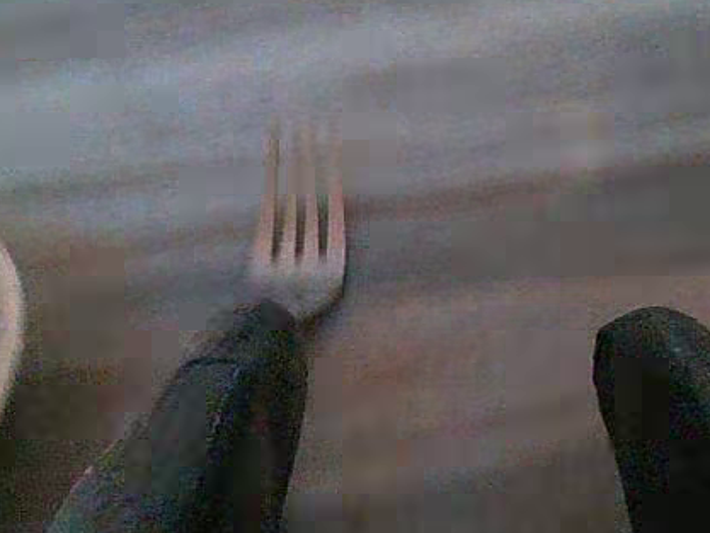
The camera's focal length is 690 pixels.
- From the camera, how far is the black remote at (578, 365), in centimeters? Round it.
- Black remote not found
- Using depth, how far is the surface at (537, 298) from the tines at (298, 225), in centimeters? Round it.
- 6 cm
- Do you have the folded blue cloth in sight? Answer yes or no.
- No
